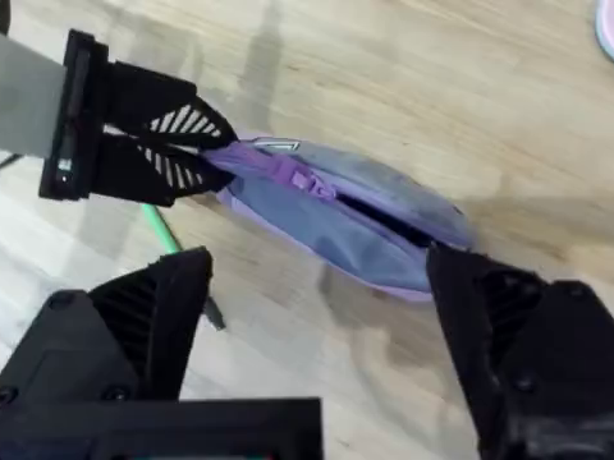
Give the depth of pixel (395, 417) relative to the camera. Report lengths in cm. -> 38 cm
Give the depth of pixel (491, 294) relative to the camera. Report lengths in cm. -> 15 cm
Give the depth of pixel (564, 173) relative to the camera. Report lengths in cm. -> 35 cm
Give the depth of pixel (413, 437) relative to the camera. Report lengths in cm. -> 38 cm
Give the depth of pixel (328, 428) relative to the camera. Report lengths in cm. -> 39 cm
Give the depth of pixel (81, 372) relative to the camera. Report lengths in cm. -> 12 cm
